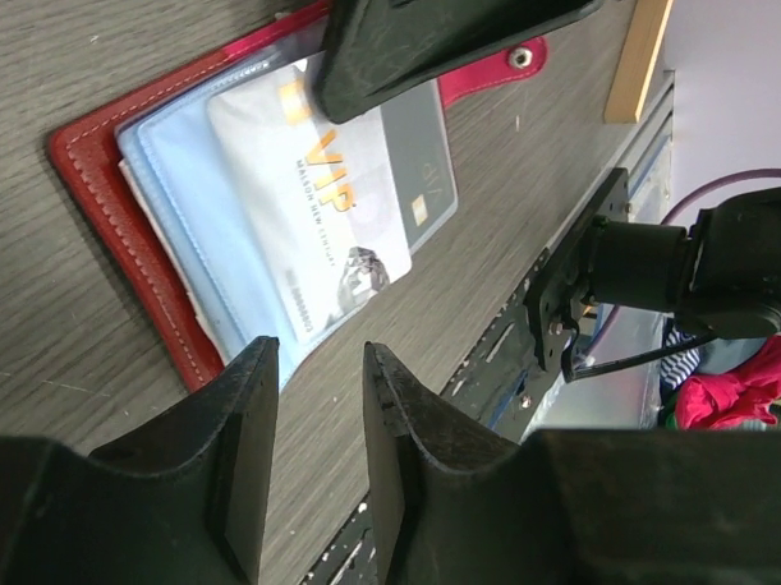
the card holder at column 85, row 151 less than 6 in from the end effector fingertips yep
